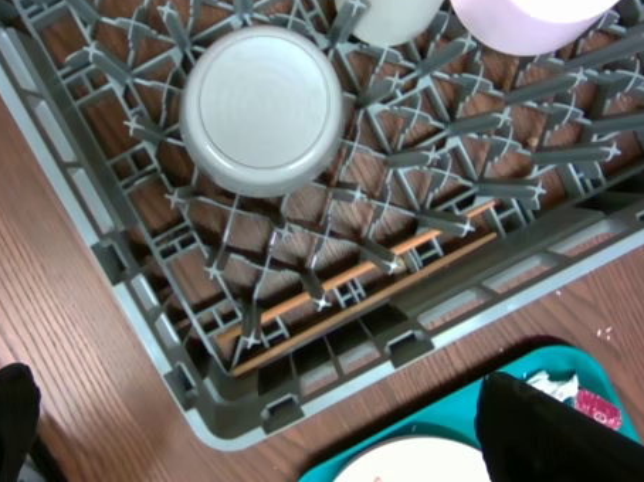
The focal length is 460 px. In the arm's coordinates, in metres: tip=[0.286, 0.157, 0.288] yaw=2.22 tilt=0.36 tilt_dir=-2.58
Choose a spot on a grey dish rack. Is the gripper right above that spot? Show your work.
Grey dish rack: pixel (629, 203)
Going straight down, the gripper lands at: (247, 235)
Gap right in the picture: about 0.275 m
Gap up in the picture: about 0.031 m
Picture right, in the arm's axes = (cos(yaw), sin(yaw)) = (cos(2.22), sin(2.22)) = (-0.605, 0.797)
Picture up, in the arm's axes = (-sin(yaw), cos(yaw)) = (-0.797, -0.605)
Move = gap right * picture right + gap up * picture up = 0.275 * (-0.605, 0.797) + 0.031 * (-0.797, -0.605) = (-0.191, 0.200) m
Goal = tip + move = (0.286, 0.157) + (-0.191, 0.200) = (0.095, 0.357) m
Distance to move = sqrt((-0.191)^2 + 0.200^2) = 0.277 m
Lined up (within 0.02 m)? 0.277 >= 0.02, so no
